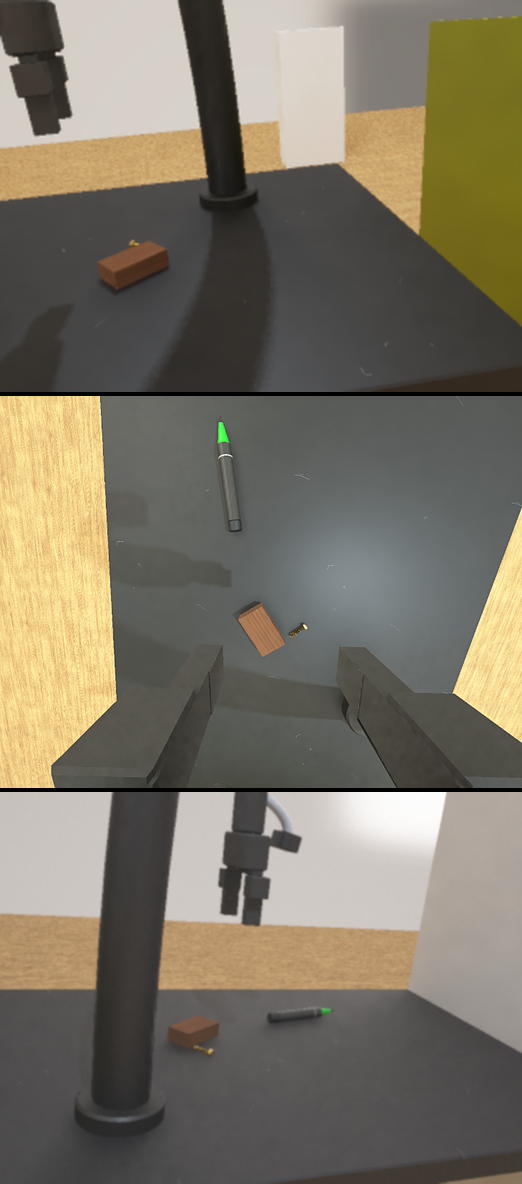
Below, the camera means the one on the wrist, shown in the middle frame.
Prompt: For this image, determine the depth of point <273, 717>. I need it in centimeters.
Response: 31.5 cm

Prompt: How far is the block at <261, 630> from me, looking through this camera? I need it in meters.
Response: 0.260 m

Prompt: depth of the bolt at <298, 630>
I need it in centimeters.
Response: 27.6 cm

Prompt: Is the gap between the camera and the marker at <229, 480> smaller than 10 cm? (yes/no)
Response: no

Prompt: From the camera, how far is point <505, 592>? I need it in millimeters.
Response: 1018 mm

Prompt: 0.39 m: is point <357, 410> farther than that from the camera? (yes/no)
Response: no

